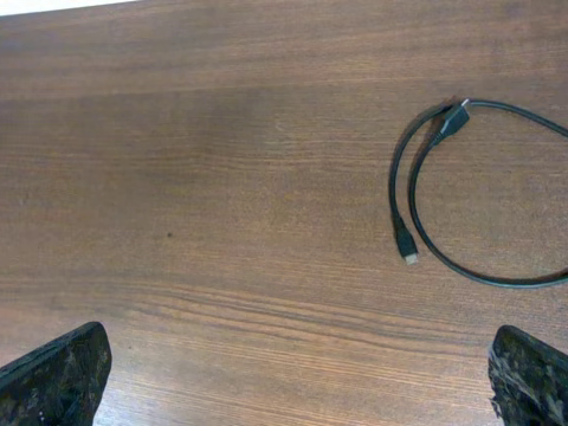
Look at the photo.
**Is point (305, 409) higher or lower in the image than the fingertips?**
lower

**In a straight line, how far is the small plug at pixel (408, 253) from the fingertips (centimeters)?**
28.4

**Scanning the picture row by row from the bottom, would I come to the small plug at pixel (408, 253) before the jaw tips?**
no

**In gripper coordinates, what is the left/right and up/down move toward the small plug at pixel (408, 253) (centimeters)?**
right by 10.0 / down by 11.4

